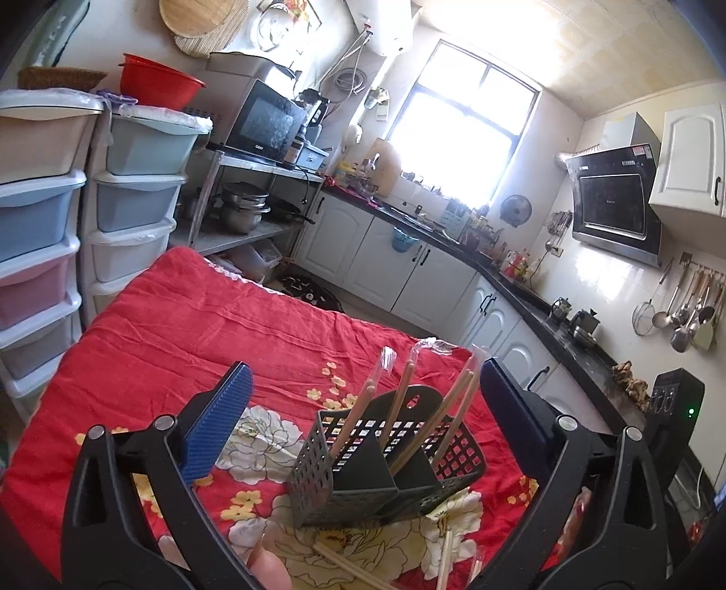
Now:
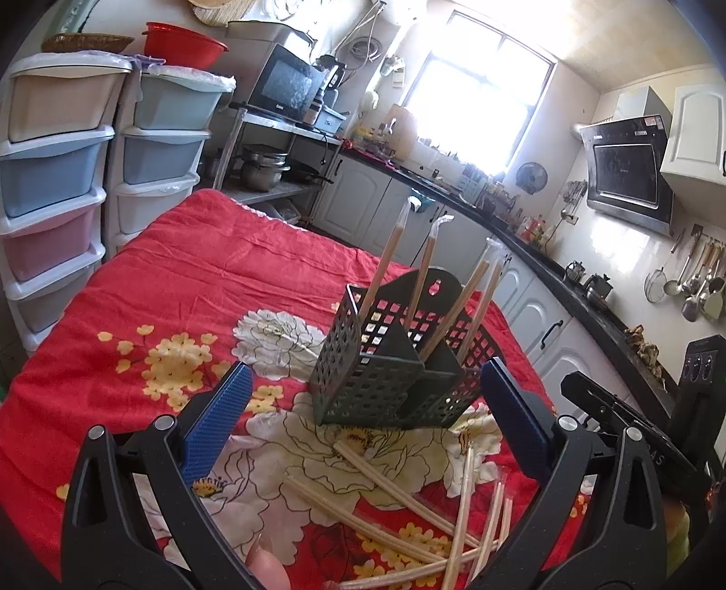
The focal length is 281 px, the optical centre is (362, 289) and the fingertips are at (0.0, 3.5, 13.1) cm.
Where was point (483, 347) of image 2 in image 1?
[463, 446]
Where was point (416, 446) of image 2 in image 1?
[394, 539]
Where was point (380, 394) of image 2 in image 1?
[356, 507]
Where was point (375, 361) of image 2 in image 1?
[349, 493]
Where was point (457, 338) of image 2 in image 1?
[437, 435]
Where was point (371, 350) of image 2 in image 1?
[343, 461]
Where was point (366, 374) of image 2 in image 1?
[341, 500]
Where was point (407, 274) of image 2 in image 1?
[385, 394]
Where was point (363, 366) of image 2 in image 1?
[337, 496]
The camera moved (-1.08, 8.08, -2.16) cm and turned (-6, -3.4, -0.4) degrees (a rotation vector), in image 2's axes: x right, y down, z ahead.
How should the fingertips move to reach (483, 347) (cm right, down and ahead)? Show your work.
In image 1: (463, 446)
Lens distortion: too large to triangulate
Depth ≈ 29.2 cm
Right of the camera ≈ 13.7 cm
Down from the camera ≈ 6.6 cm
From the fingertips = (right, down, depth) - fingertips = (13.7, 6.6, 29.2) - (0.0, 3.5, 13.1) = (13.7, 3.1, 16.1) cm
Would the fingertips close on that exact spot? no
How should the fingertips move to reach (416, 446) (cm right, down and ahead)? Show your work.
In image 1: (394, 539)
Lens distortion: too large to triangulate
Depth ≈ 25.2 cm
Right of the camera ≈ 5.6 cm
Down from the camera ≈ 16.1 cm
From the fingertips = (right, down, depth) - fingertips = (5.6, 16.1, 25.2) - (0.0, 3.5, 13.1) = (5.6, 12.6, 12.1) cm
Would the fingertips close on that exact spot? no
